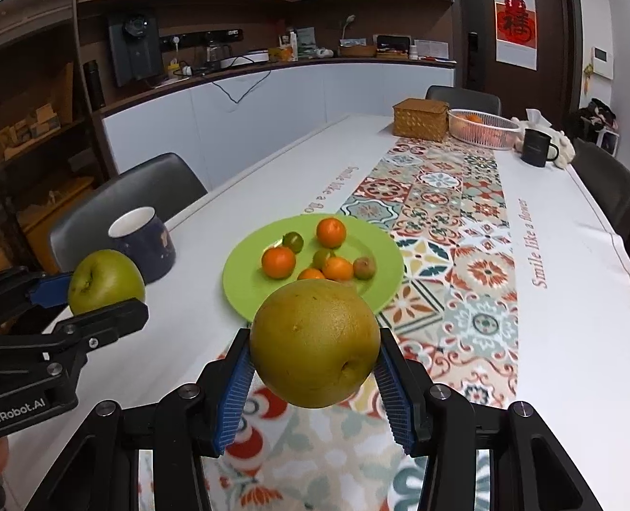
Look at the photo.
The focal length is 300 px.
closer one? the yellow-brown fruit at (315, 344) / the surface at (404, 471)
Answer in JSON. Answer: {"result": "yellow-brown fruit at (315, 344)"}
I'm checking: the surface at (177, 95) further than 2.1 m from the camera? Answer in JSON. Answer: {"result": false}
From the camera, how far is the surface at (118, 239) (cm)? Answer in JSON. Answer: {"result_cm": 32.6}
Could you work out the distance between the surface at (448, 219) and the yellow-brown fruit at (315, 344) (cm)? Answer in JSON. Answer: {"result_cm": 42.6}
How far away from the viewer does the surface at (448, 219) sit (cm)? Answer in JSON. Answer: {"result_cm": 44.6}
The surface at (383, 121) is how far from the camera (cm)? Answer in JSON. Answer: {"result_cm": 100.7}
